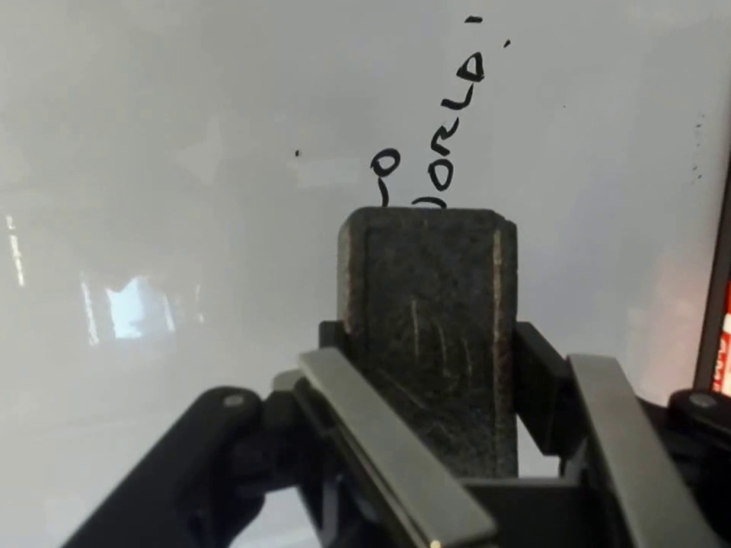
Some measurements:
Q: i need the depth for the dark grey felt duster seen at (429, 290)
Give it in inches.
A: approximately 6.3 in
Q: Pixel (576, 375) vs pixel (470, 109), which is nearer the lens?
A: pixel (576, 375)
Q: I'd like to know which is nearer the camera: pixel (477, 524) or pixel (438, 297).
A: pixel (477, 524)
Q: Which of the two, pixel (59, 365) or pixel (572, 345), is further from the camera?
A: pixel (572, 345)
